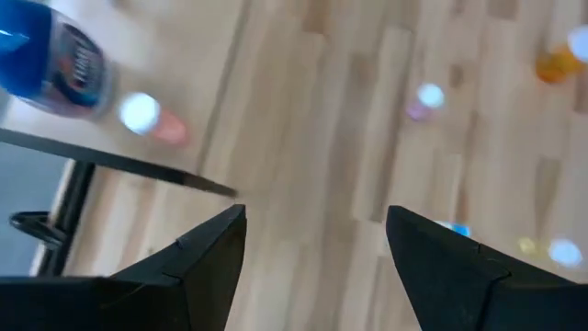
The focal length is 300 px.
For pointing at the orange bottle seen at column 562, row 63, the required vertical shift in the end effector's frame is up.
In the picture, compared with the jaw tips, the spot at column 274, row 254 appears lower.
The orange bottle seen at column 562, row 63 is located 44 cm from the end effector's fingertips.
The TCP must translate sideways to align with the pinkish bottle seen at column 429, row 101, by 15 cm to the right.
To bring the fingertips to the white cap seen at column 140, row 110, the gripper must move 12 cm to the left, 2 cm up and 11 cm forward.
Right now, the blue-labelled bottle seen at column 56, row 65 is 22 cm from the gripper tips.
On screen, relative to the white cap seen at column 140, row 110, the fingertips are lower.
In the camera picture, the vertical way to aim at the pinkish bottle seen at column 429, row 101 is up.
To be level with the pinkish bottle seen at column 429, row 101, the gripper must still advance 26 cm.
